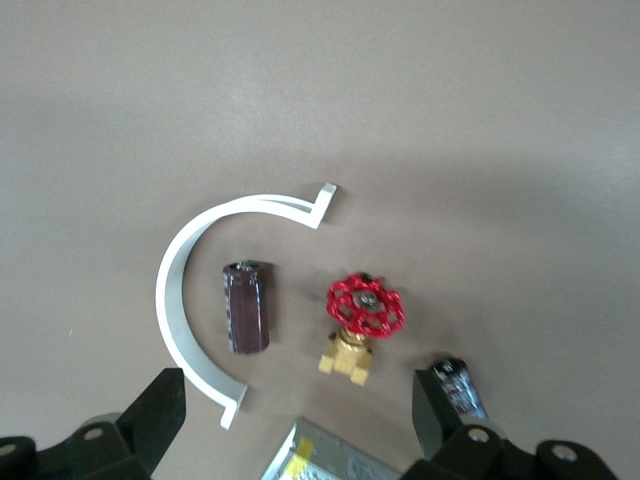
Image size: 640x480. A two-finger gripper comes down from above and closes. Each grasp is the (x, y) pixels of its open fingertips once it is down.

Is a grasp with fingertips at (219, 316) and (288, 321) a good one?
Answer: Yes

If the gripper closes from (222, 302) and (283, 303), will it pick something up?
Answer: Yes

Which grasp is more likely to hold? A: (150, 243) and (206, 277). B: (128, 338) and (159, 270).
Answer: A

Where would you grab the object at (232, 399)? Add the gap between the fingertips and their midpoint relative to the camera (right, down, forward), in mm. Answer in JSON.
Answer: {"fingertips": [[160, 250], [197, 268]], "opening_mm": 31, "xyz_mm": [-108, 12, 289]}

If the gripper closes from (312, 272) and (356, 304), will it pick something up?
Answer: No

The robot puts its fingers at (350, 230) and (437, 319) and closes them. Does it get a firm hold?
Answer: No

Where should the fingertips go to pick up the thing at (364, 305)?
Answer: [[310, 289], [422, 318]]

